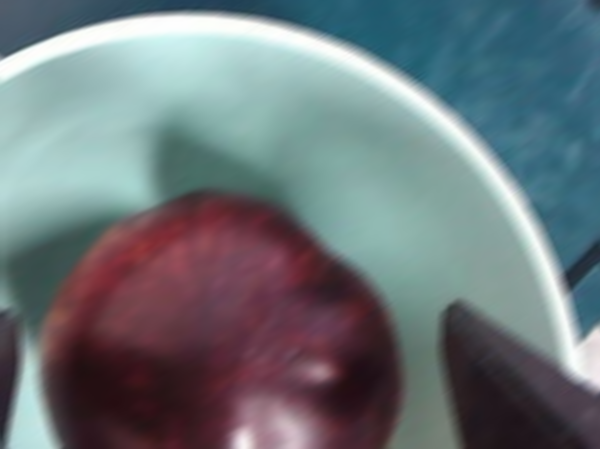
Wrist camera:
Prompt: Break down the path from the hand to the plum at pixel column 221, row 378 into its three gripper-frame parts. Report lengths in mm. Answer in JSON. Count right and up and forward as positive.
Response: {"right_mm": -3, "up_mm": -4, "forward_mm": -7}

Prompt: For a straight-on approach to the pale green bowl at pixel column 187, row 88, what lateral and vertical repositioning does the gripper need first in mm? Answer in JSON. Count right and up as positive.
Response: {"right_mm": -10, "up_mm": 25}

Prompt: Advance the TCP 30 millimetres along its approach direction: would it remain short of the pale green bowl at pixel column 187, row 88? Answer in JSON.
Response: {"result": true}

